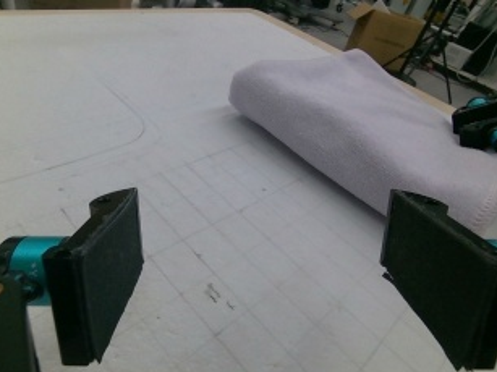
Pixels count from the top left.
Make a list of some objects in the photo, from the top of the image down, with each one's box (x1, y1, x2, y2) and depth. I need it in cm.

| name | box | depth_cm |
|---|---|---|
| black tripod | [382, 0, 460, 104] | 255.5 |
| brown cardboard box | [345, 3, 424, 71] | 247.3 |

